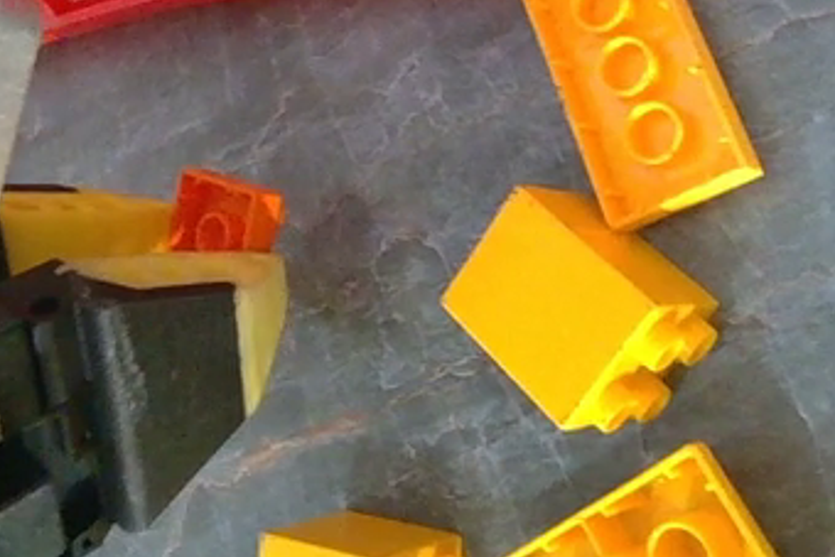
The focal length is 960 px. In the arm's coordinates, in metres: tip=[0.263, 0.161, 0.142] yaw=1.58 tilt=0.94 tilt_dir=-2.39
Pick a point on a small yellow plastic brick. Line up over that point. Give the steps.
Small yellow plastic brick: pixel (652, 114)
Going straight down, the gripper lands at: (805, 405)
Offset right in the picture ≈ -0.022 m
Offset up in the picture ≈ 0.059 m
Picture right, in the arm's axes = (cos(yaw), sin(yaw)) = (cos(1.58), sin(1.58)) = (-0.009, 1.000)
Picture up, in the arm's axes = (-sin(yaw), cos(yaw)) = (-1.000, -0.009)
Move = offset right × picture right + offset up × picture up = -0.022 × (-0.009, 1.000) + 0.059 × (-1.000, -0.009) = (-0.059, -0.023) m
New position = tip + move = (0.263, 0.161) + (-0.059, -0.023) = (0.204, 0.138) m
Length of the move = √((-0.059)² + (-0.023)²) = 0.063 m
Lined up before the move (within 0.02 m)? 0.063 ≥ 0.02, so no
